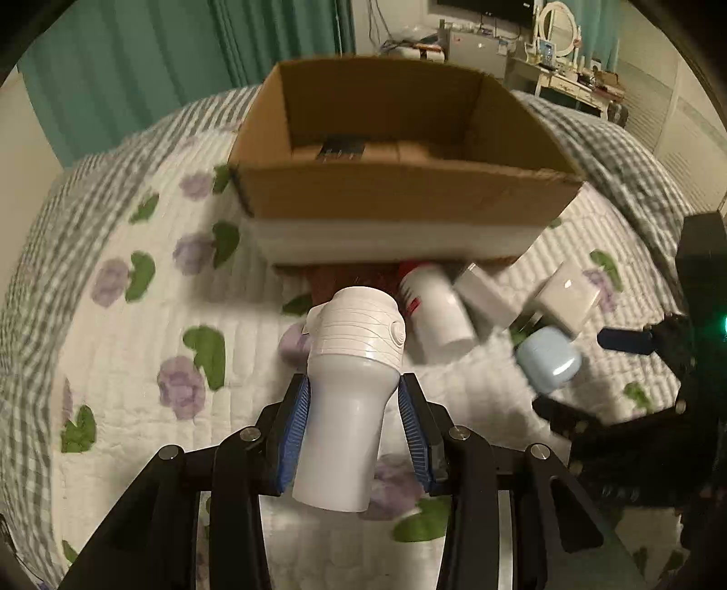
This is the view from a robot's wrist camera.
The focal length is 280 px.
- Order point (263, 129) and the cardboard box located at (409, 195) by distance to the camera: which is closest?
- The cardboard box located at (409, 195), I think.
- Tell me the distance between the camera and the white ribbed-cap bottle located at (349, 376). No need to be exact.
- The white ribbed-cap bottle located at (349, 376) sits about 0.11 m away.
- Need to know the nearer one: point (339, 374) or point (129, 350).
- Point (339, 374) is closer.
- Out of point (455, 117) and point (336, 413), which is closer in?
- I'd say point (336, 413).
- Which is closer to the camera if you compare point (130, 230) and point (301, 122)?
- Closer: point (130, 230)
